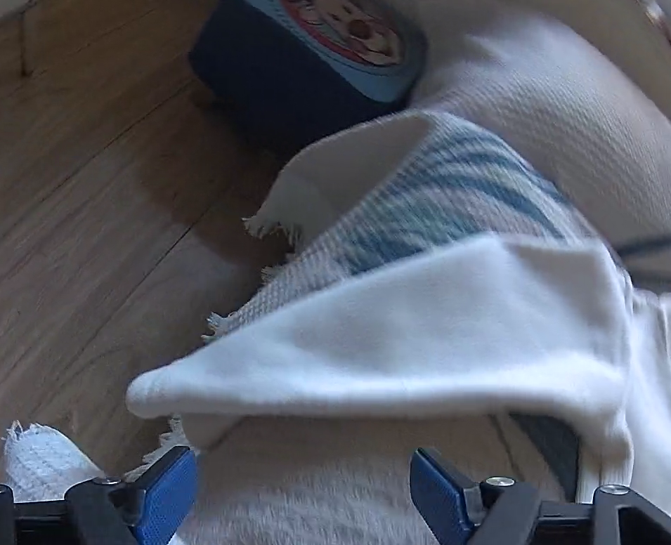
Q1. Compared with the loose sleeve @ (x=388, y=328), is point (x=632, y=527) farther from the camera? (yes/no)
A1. no

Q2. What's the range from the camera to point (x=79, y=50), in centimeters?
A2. 67.6 cm

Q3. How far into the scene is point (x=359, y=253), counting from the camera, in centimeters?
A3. 31.1 cm

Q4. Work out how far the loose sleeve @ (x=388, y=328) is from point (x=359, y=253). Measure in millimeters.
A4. 70 mm

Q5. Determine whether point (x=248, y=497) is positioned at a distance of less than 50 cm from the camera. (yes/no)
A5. yes

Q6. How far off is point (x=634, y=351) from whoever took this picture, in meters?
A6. 0.335 m

